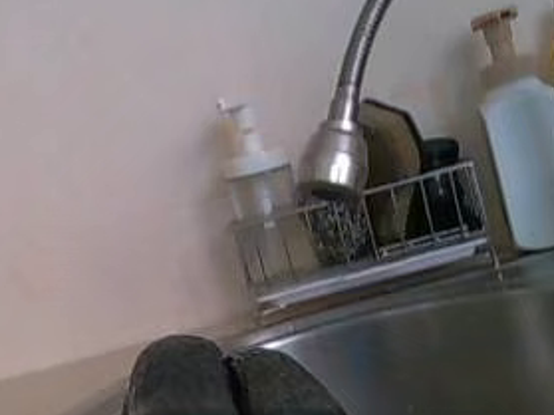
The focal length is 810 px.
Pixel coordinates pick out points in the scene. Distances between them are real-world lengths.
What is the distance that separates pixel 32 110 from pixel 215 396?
711mm

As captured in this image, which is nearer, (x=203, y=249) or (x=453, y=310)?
(x=453, y=310)

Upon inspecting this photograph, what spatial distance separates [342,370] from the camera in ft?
2.081

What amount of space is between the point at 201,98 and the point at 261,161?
0.323 feet

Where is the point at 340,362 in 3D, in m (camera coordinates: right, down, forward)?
(0.049, 0.122, 0.635)

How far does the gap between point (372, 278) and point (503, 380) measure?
0.126m

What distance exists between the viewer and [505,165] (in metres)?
0.669

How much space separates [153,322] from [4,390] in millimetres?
151

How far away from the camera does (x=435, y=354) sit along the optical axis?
628 mm

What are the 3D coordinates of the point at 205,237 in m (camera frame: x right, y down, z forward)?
(-0.067, 0.028, 0.745)

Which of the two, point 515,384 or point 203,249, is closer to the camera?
point 515,384

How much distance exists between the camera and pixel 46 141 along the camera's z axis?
2.447 ft

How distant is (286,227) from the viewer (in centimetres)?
69.6

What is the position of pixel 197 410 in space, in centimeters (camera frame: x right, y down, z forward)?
(-0.7, 1.9, 7.4)

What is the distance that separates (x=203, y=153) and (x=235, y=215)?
7.0 centimetres

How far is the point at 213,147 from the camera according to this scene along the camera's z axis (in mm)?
741

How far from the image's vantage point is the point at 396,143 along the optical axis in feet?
2.129

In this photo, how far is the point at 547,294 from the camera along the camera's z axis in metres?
0.588

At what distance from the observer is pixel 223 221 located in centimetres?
74.4

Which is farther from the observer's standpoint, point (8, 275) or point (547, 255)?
point (8, 275)

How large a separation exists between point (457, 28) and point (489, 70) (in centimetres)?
5.9
